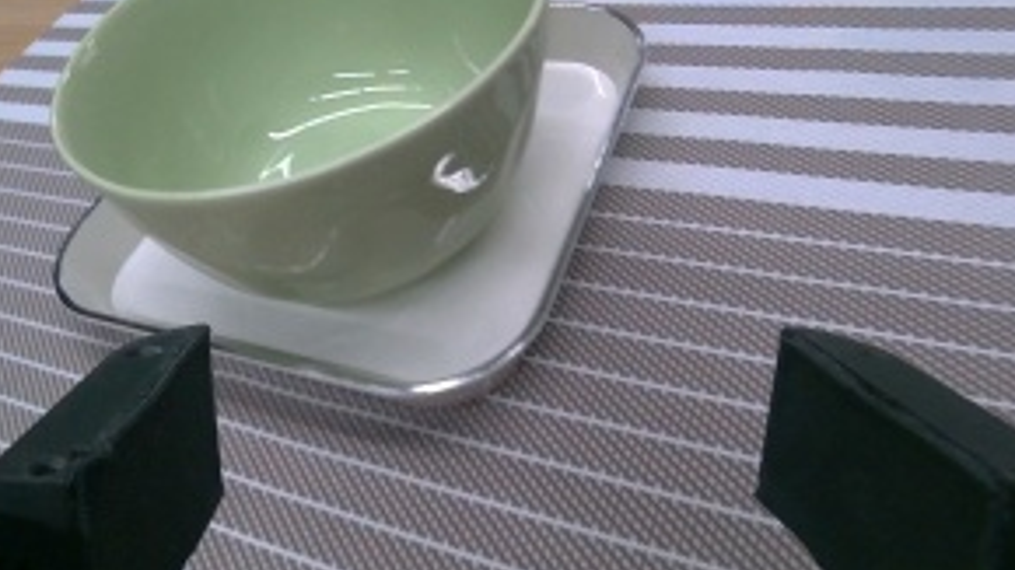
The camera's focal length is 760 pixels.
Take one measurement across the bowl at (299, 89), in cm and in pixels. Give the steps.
Actual size ≈ 11.7 cm
Opposite edges: (54, 104), (533, 104)
Apparent size = 533 - 54 = 479 px
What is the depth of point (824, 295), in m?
0.18
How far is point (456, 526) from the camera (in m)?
0.17
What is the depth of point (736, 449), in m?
0.16
